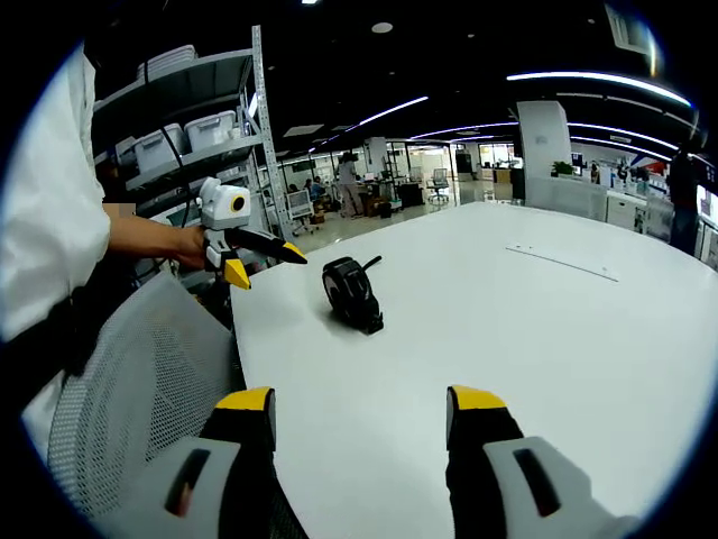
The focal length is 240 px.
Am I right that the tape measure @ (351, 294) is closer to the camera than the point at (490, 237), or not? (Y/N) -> Y.
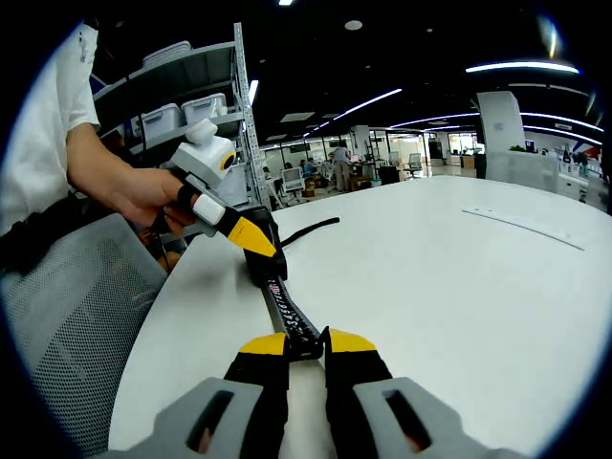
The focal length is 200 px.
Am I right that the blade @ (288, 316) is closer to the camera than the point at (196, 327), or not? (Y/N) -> Y.
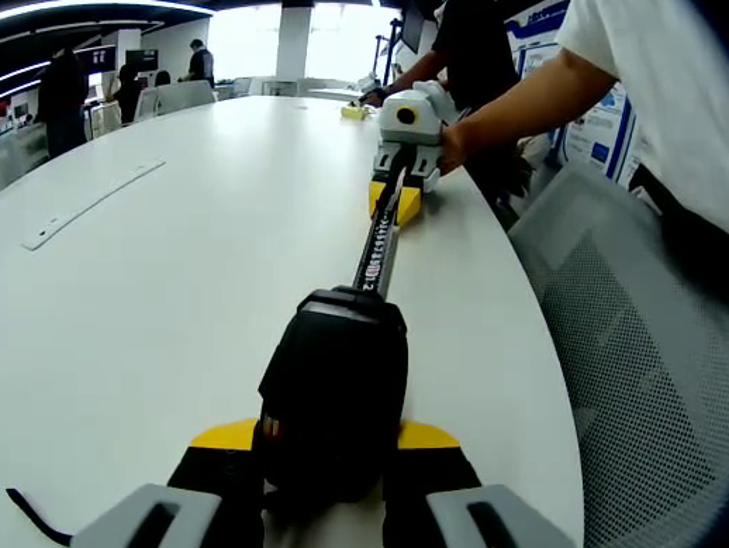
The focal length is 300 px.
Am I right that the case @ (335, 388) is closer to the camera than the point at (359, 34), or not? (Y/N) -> Y.
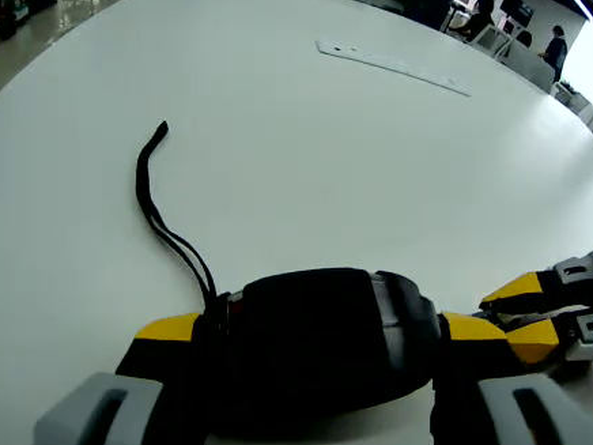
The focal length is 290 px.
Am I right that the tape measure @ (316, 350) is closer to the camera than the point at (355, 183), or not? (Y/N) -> Y.
